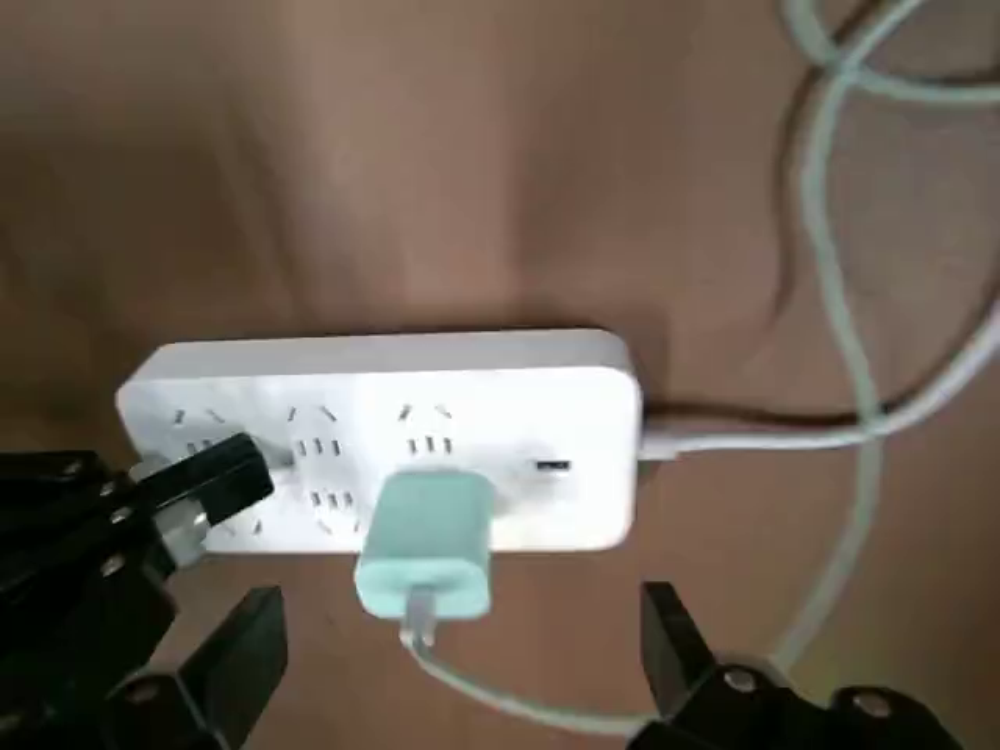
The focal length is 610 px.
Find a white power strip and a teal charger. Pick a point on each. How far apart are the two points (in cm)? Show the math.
White power strip: pixel (536, 410), depth ≈ 20.5 cm
Teal charger: pixel (428, 535), depth ≈ 19.7 cm
Gap across the image ≈ 5.4 cm
Depth gap = 20.5 − 19.7 = 0.8 cm
Straight-line distance = √(gap across the image² + depth gap²) = √(5.4² + 0.8²) = 5.5 cm
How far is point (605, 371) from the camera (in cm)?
19.8
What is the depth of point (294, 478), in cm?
22.5
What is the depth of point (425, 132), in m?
0.185
